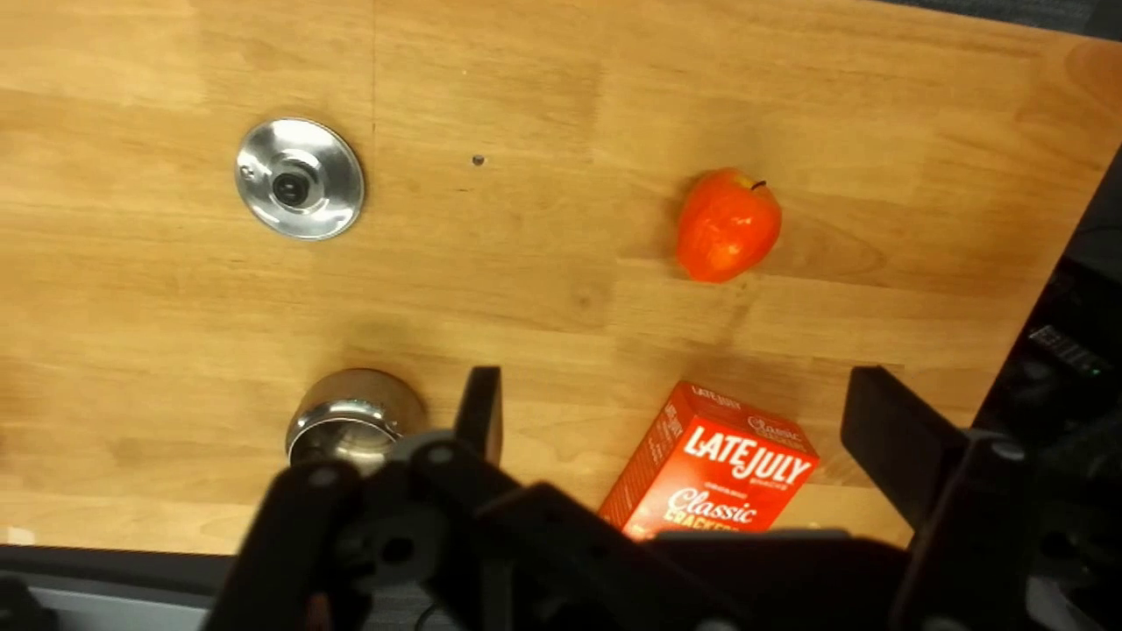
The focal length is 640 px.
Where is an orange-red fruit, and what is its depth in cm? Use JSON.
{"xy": [728, 226], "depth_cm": 46.5}
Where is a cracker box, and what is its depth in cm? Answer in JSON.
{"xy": [717, 464], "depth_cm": 57.5}
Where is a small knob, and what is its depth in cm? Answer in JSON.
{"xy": [290, 187], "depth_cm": 47.2}
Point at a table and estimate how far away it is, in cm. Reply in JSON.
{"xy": [526, 289], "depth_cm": 55.3}
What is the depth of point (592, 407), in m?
0.61
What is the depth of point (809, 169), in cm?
51.7
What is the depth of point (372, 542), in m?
0.11
